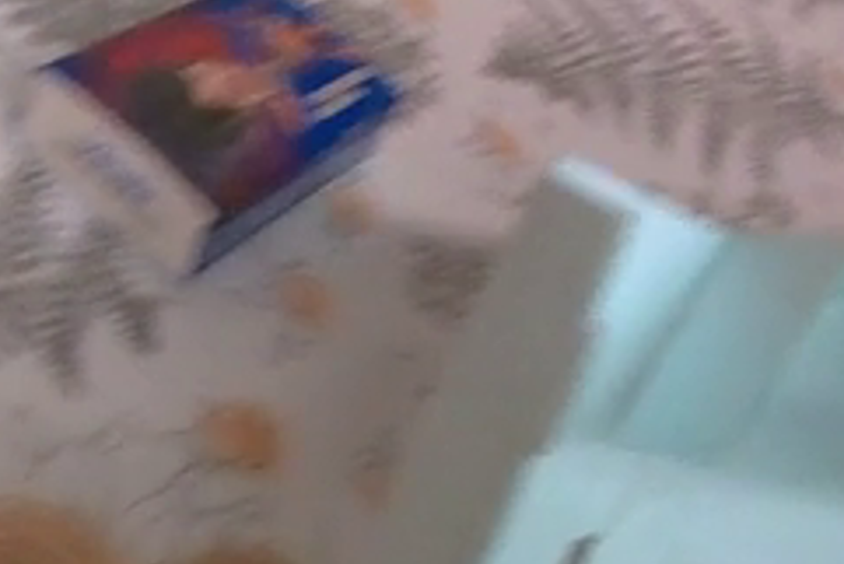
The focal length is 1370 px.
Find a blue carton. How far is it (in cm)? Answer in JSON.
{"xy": [211, 117], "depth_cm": 30.3}
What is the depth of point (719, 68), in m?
0.490
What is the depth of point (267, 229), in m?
0.330
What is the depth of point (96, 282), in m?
0.295
